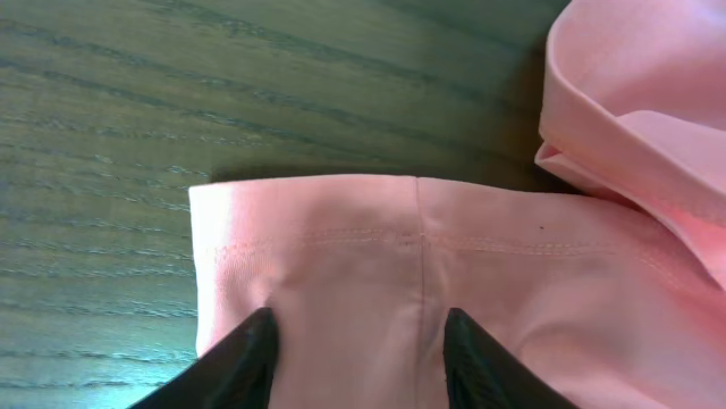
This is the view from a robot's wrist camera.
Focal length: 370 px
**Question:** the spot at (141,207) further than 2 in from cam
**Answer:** yes

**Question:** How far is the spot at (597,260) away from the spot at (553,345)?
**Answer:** about 1.1 in

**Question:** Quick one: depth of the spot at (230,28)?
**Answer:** about 4.1 in

